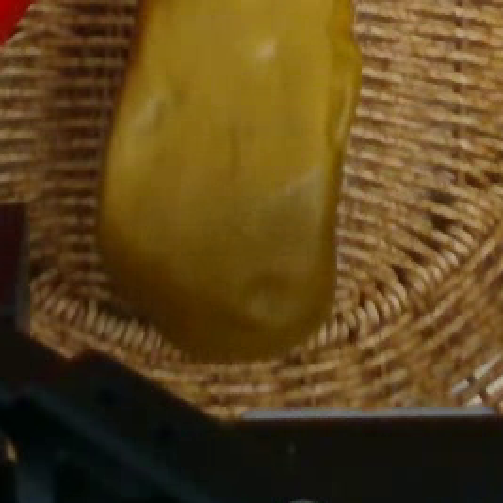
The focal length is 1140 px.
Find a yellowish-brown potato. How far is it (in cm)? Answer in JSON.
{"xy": [236, 146], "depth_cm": 23.4}
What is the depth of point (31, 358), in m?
0.127
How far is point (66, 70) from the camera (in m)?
0.288
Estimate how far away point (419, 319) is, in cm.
27.5
